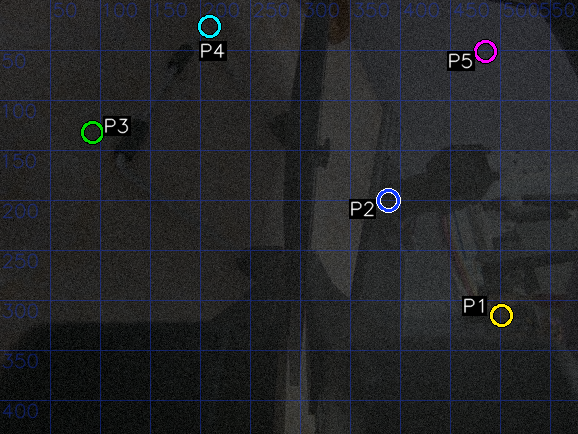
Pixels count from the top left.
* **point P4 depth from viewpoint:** 0.301 meters
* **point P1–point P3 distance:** 0.882 meters
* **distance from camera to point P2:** 0.549 meters
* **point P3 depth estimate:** 0.187 meters
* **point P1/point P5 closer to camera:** point P5
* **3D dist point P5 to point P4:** 0.599 meters
